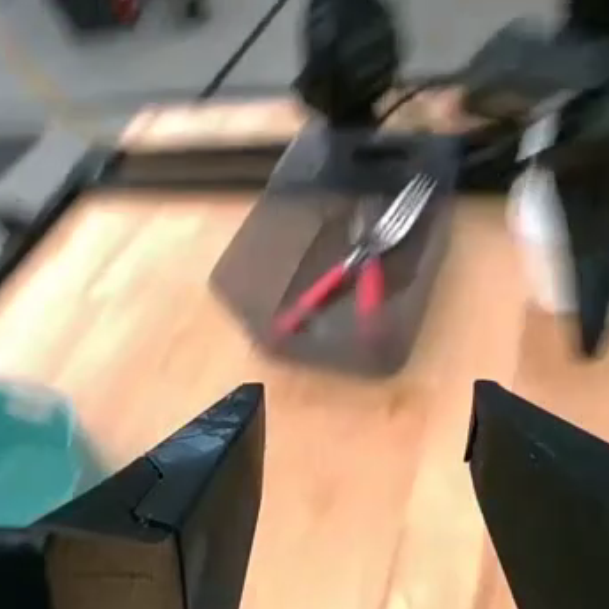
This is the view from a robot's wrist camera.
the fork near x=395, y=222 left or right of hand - right
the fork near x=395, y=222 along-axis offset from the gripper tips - 0.394 meters
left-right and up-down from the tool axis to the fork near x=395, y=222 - 0.068 meters right, then 0.039 meters down
